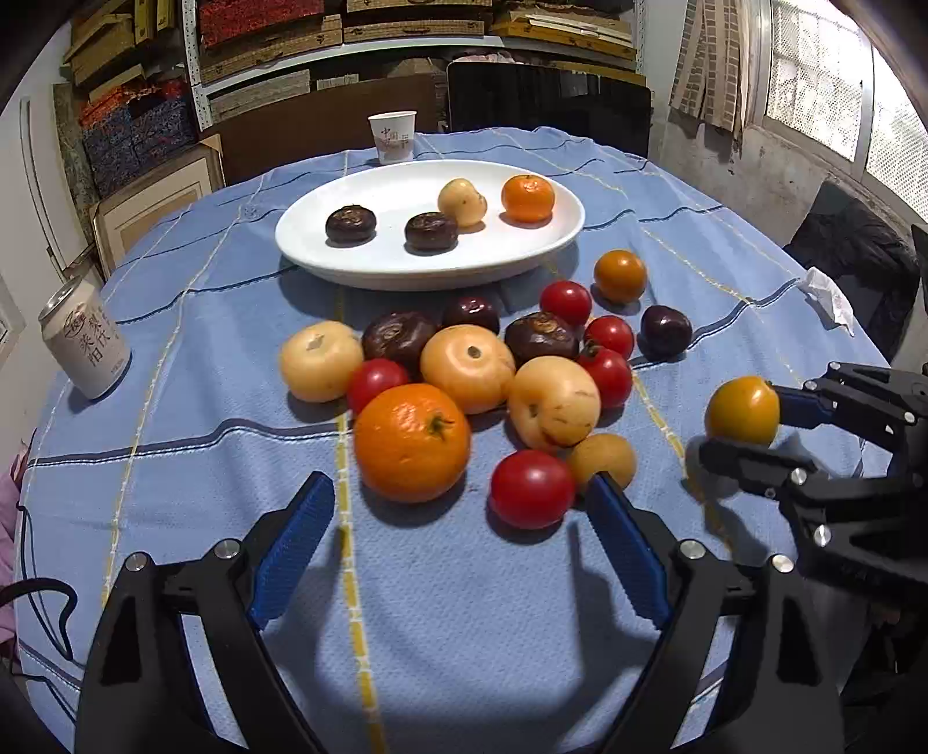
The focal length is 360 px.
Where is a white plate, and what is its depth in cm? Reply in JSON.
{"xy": [394, 192], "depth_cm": 33.4}
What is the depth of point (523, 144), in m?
0.546
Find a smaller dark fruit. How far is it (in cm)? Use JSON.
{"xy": [352, 223], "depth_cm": 25.7}
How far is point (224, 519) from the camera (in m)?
0.131
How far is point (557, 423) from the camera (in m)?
0.132
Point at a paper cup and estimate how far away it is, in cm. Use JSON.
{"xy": [391, 129], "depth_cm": 41.6}
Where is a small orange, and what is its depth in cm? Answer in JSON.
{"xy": [410, 433], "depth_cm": 11.9}
